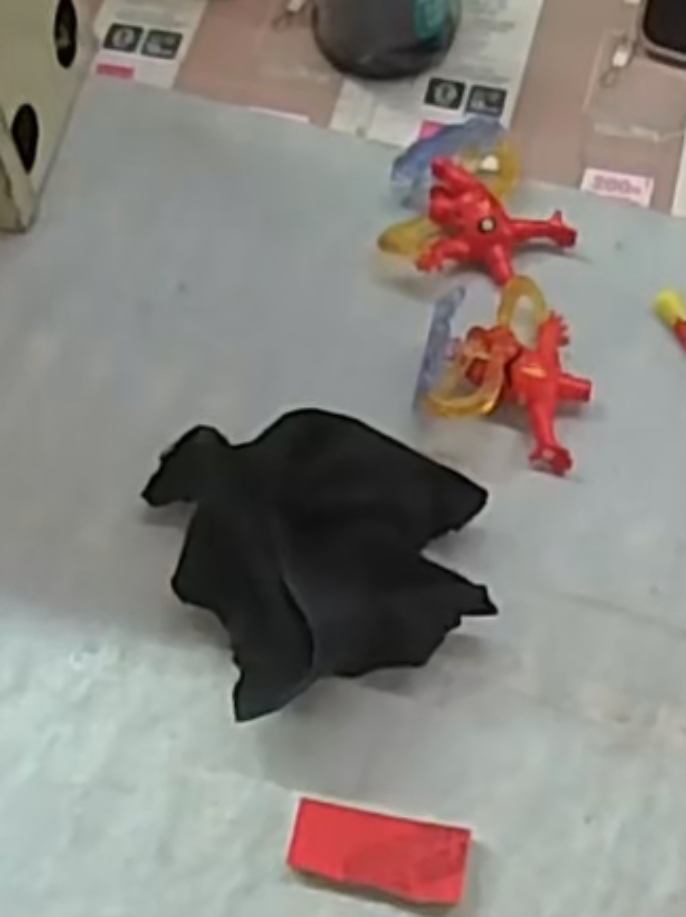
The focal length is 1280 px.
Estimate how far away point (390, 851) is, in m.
0.314
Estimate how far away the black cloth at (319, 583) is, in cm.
34.3
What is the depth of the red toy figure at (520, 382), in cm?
37.2
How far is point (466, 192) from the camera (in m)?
0.390
